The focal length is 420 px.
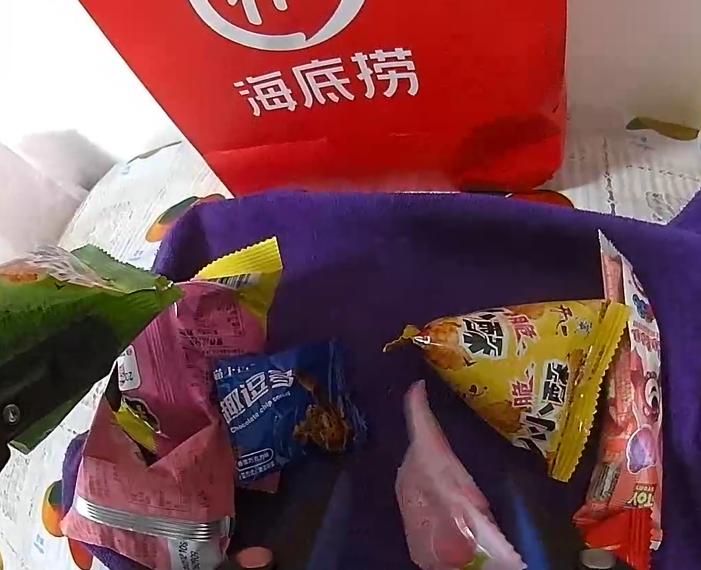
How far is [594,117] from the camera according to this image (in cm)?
25.3

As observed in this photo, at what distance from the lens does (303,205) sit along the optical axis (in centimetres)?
22.5

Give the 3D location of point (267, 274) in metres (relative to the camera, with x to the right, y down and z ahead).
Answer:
(-0.038, -0.006, 0.189)

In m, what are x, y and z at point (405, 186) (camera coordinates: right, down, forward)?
(0.031, -0.060, 0.247)

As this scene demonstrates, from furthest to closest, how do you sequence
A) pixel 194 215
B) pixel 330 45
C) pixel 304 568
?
pixel 194 215 > pixel 330 45 > pixel 304 568

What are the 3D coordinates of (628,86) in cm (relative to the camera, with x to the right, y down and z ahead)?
(18.7, -15.7, 23.3)

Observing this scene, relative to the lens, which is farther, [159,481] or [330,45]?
[330,45]

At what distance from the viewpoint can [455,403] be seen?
0.542ft

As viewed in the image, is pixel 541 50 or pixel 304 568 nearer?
pixel 304 568

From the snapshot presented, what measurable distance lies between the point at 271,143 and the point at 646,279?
213 millimetres

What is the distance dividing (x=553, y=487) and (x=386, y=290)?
121 mm

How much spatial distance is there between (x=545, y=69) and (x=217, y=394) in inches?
7.72

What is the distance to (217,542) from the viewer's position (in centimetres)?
14.7

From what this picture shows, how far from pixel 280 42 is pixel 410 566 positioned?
23.1 centimetres

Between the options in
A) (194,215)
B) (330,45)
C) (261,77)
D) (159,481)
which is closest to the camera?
(159,481)

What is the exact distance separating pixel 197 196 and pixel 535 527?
34.0 cm

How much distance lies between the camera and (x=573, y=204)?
0.217 m

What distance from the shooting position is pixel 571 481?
0.130m

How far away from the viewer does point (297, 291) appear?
0.227 m

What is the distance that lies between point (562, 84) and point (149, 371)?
0.225 meters

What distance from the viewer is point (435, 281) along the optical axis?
20.2 centimetres

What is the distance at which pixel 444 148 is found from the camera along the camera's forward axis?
0.212 m

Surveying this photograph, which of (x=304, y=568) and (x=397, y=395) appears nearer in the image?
(x=304, y=568)
